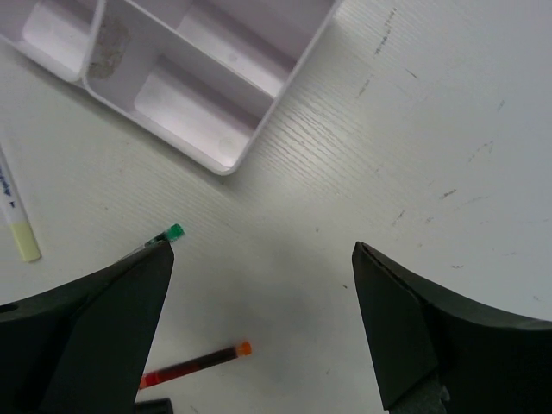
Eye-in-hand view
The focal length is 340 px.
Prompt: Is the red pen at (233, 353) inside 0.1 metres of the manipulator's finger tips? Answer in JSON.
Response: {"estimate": false}

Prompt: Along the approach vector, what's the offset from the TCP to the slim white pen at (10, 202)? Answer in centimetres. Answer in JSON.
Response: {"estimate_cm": 8}

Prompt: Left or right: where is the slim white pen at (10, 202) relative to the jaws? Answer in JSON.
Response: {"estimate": "left"}

